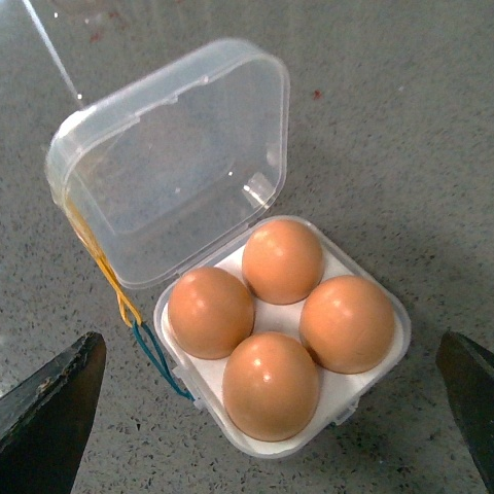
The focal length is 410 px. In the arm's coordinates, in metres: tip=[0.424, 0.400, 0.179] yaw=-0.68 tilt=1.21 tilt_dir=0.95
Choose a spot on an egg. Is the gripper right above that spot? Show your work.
Egg: pixel (272, 373)
Going straight down, the gripper lands at: (279, 437)
Error right in the picture ≈ -0.001 m
Error up in the picture ≈ 0.020 m
Picture right, in the arm's axes = (cos(yaw), sin(yaw)) = (cos(-0.68), sin(-0.68)) = (0.778, -0.629)
Picture up, in the arm's axes = (-sin(yaw), cos(yaw)) = (0.629, 0.778)
Move = error right × picture right + error up × picture up = -0.001 × (0.778, -0.629) + 0.020 × (0.629, 0.778) = (0.012, 0.016) m
Target = tip + move = (0.424, 0.400) + (0.012, 0.016) = (0.436, 0.416) m
Length of the move = √(0.012² + 0.016²) = 0.02000 m
Lined up (within 0.02 m)? 0.02000 ≥ 0.02, so no
